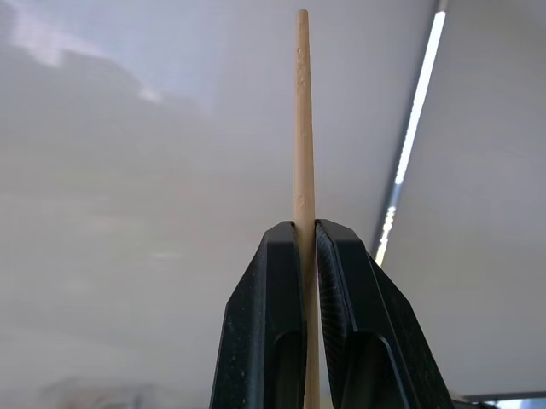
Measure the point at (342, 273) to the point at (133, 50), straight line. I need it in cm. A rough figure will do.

42cm

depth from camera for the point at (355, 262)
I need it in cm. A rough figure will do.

7cm

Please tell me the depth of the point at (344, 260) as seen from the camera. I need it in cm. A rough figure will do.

7cm

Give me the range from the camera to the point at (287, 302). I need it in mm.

63mm

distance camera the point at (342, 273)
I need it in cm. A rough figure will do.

7cm

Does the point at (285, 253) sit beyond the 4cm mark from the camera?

yes

